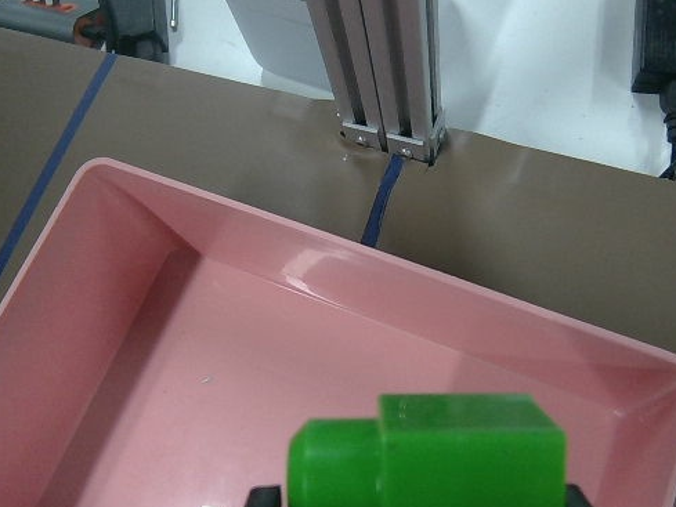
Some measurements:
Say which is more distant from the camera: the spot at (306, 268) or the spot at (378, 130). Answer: the spot at (378, 130)
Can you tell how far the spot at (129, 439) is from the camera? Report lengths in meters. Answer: 0.394 m
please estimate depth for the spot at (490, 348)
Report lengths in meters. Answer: 0.351 m
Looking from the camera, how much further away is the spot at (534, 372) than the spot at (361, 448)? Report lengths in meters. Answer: 0.210 m
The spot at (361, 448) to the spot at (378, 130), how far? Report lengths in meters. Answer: 0.299 m
